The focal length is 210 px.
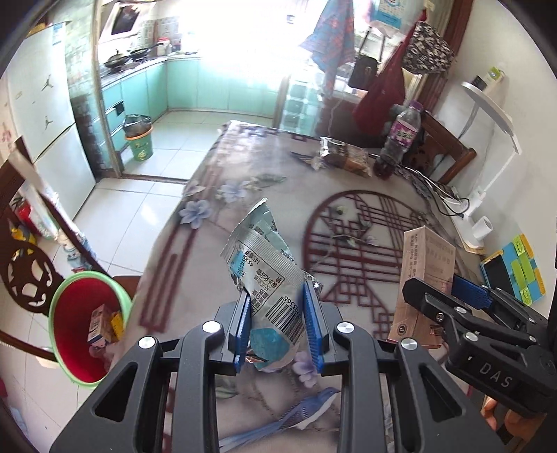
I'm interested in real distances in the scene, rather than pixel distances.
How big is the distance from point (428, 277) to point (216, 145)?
529 millimetres

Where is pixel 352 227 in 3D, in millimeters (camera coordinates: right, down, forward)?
(147, -15, 410)

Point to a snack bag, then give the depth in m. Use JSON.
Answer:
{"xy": [348, 157], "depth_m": 0.514}

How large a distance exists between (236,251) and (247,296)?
1.05 inches

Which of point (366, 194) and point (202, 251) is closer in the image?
point (202, 251)

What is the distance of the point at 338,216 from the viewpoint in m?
0.420

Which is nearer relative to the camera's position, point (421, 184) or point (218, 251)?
point (218, 251)

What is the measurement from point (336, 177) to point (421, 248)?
407 mm

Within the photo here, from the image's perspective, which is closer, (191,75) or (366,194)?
(366,194)

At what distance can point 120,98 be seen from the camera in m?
1.227

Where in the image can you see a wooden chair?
[28,265]

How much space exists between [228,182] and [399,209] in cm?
42.1

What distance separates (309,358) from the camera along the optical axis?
0.821ft

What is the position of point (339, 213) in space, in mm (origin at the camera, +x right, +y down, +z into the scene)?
(123, -43, 426)

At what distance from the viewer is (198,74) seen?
1.829 meters

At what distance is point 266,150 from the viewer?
0.517 metres

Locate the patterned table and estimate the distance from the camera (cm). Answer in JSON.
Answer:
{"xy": [244, 167], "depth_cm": 45.8}

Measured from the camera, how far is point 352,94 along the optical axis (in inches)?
34.82

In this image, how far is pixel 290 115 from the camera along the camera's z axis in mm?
1033

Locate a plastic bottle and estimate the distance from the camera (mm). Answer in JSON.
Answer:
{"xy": [400, 139], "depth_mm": 443}

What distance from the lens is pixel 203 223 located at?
0.349 m

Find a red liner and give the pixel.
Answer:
(84, 331)
